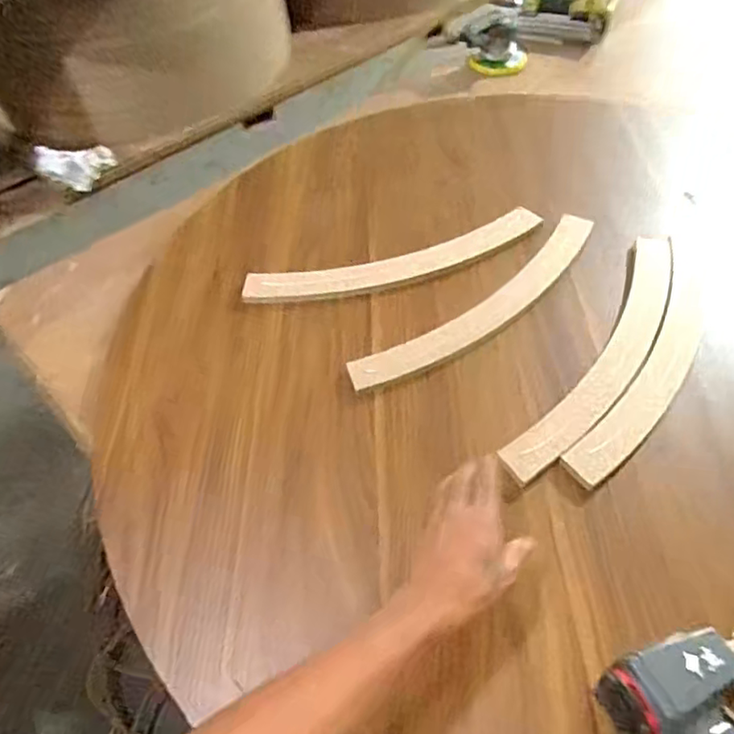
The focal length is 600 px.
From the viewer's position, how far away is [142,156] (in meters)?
2.152

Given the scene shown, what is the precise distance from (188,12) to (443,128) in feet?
5.069

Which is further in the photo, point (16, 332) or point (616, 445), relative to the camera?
point (16, 332)

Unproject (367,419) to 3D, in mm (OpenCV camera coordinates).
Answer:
(0, 63, 722)

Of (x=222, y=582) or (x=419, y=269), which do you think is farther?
(x=419, y=269)

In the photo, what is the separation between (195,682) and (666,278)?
0.750 meters

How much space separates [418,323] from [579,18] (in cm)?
92.7

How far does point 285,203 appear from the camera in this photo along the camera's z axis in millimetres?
983

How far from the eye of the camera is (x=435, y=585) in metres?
0.463

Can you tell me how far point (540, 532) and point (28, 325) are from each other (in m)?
0.743

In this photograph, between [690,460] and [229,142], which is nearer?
[690,460]

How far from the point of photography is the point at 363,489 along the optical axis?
66.6cm

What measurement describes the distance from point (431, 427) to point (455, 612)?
0.902ft

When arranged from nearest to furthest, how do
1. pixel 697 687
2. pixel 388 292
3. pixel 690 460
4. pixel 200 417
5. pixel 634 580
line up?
1. pixel 697 687
2. pixel 634 580
3. pixel 690 460
4. pixel 200 417
5. pixel 388 292

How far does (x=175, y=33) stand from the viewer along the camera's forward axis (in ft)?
7.051

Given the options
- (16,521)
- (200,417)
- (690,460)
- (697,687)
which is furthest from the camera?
(16,521)

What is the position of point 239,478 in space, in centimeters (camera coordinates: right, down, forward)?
(-14.5, 12.7, 68.7)

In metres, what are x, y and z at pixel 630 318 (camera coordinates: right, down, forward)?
(0.345, -0.064, 0.791)

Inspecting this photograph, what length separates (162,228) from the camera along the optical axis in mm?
988

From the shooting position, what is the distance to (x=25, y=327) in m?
0.857

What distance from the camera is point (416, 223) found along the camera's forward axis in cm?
96.8

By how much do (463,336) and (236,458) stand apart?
1.065 ft

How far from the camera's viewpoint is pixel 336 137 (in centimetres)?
106.9
